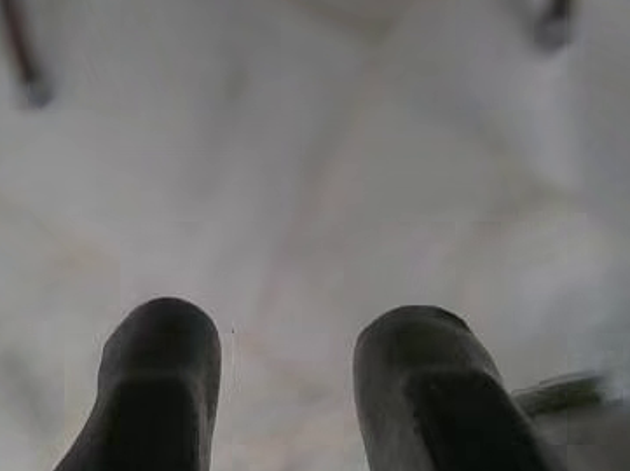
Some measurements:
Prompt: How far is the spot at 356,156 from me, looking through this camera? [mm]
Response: It's roughly 611 millimeters from the lens.

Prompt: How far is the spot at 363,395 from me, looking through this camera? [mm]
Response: It's roughly 96 millimeters from the lens.

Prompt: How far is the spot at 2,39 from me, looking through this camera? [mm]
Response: It's roughly 628 millimeters from the lens.

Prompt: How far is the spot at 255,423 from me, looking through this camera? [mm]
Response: It's roughly 593 millimeters from the lens.

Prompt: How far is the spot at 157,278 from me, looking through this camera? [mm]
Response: It's roughly 603 millimeters from the lens.

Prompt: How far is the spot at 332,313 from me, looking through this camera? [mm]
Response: It's roughly 600 millimeters from the lens.

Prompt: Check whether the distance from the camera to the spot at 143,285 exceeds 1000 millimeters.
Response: no

